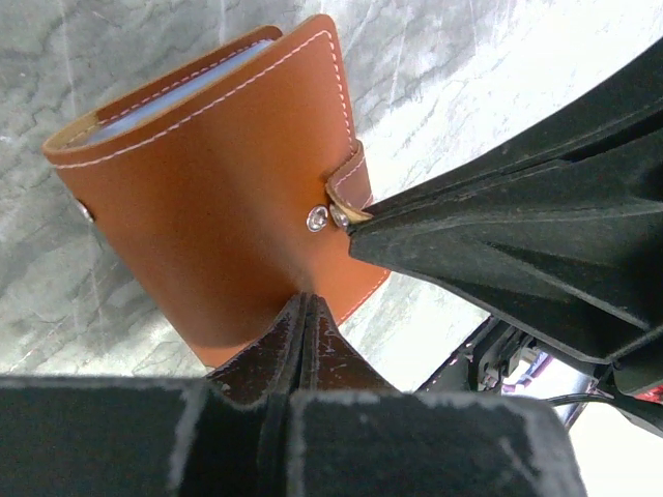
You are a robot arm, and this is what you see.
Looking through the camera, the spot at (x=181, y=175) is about 4.1 inches away.
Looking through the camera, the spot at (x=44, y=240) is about 4.4 inches away.
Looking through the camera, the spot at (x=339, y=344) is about 3.9 inches away.
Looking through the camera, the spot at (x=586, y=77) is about 11.5 inches away.
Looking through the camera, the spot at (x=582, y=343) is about 4.9 inches away.
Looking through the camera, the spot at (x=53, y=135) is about 4.0 inches away.
